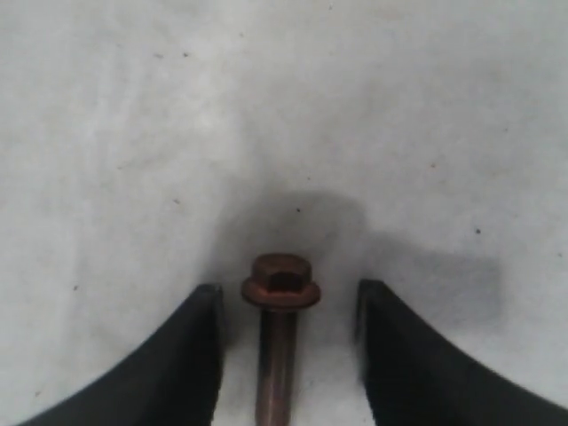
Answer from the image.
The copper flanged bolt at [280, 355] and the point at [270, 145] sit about 57 millimetres from each other.
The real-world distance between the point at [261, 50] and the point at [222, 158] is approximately 32 millimetres.
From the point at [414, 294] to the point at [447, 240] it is 18 millimetres.
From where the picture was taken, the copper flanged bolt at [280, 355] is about 117 millimetres away.
